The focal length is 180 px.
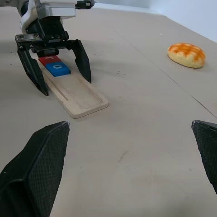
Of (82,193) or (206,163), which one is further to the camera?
(82,193)

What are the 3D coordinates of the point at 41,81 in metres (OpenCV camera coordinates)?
(-0.094, -0.038, 0.255)

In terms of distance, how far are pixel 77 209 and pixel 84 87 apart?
7.24 inches

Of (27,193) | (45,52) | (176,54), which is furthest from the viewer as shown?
(176,54)

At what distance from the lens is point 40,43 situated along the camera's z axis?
10.80 inches

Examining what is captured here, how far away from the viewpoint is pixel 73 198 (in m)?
0.157

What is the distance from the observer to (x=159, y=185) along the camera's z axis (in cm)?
18.0

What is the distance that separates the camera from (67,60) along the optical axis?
13.86 inches

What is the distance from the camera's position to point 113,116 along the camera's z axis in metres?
0.253

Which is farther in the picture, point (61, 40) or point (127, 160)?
point (61, 40)

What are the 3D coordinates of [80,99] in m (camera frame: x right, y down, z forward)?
(-0.041, -0.014, 0.267)

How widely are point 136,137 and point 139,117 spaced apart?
0.129 ft

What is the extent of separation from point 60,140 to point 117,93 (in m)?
0.218

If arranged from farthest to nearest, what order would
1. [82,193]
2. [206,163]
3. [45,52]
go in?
[45,52] → [82,193] → [206,163]

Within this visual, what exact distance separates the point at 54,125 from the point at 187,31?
786 millimetres

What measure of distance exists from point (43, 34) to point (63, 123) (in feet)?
0.718

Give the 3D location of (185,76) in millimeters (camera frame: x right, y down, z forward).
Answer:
(172, -71, 391)

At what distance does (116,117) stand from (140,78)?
133mm

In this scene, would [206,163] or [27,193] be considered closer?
[27,193]

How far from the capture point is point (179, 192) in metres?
0.174

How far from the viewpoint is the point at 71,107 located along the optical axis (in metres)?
0.248

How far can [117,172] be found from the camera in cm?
18.6

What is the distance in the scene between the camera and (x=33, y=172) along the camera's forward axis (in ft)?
0.198
